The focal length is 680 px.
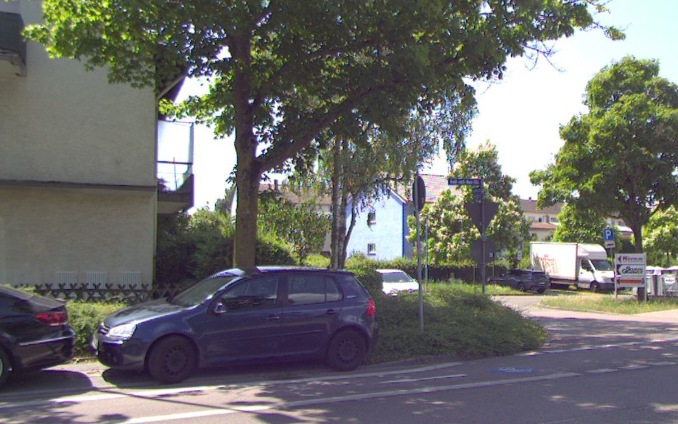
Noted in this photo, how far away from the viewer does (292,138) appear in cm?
1285

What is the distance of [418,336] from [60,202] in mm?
10760

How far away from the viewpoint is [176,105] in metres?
15.4

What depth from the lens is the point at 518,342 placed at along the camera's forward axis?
12.7 m

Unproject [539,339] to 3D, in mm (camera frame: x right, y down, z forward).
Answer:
(4086, 2490, 13418)

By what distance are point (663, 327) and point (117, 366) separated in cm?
1174

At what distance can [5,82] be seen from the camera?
688 inches

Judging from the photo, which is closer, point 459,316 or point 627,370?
point 627,370

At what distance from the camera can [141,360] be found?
370 inches

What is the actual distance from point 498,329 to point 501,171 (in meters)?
33.3

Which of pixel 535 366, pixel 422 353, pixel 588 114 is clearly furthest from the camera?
pixel 588 114

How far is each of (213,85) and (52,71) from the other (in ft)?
20.3

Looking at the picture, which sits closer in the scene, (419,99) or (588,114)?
(419,99)

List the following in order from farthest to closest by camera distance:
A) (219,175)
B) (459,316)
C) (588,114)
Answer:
(588,114), (219,175), (459,316)

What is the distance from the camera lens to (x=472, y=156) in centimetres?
4520

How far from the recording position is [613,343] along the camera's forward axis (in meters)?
12.0

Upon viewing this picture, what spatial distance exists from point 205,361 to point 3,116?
1094cm

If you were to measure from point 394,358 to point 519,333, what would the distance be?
3.29 metres

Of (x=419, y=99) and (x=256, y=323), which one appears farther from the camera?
(x=419, y=99)

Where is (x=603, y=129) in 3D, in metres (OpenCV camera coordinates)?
(9.92, -2.96, 24.94)

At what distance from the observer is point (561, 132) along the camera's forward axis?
27.4 m

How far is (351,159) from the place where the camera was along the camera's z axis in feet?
61.3

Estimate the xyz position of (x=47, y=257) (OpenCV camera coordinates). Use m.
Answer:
(-7.30, 1.11, 17.55)
